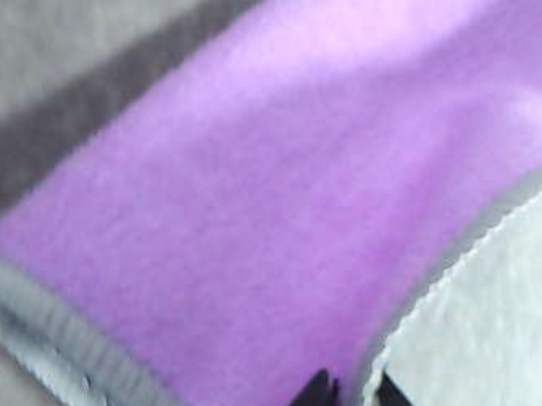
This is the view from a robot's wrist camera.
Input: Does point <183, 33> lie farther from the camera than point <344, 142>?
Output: yes
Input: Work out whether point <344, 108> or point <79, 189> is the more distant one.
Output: point <344, 108>
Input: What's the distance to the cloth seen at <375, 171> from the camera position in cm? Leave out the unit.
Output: 14.3
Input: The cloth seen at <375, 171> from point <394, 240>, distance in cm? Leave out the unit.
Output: 1.5
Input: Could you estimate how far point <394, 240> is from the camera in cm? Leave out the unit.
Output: 13.7
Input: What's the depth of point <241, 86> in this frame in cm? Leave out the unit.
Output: 14.0
